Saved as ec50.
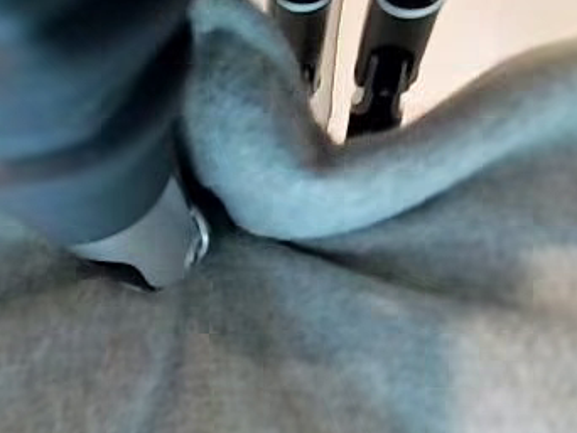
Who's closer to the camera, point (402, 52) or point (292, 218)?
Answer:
point (292, 218)
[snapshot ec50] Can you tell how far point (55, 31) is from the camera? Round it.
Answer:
0.04 meters
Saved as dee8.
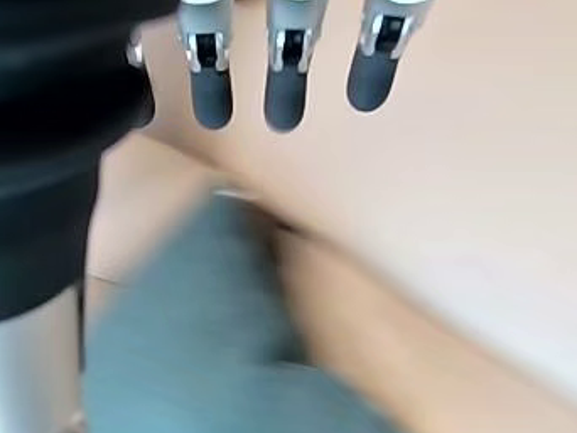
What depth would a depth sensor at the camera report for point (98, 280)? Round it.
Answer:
0.68 meters
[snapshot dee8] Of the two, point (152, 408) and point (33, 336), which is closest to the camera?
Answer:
point (33, 336)
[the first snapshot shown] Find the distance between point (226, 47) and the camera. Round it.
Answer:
0.07 meters
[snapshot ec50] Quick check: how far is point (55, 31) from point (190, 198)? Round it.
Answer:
0.04 meters
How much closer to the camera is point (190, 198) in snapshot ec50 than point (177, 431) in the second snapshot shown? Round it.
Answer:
0.34 meters
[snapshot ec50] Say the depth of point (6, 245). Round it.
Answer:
0.07 meters
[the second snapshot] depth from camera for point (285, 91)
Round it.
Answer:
0.19 meters
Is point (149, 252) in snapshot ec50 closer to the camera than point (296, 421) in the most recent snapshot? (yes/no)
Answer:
yes
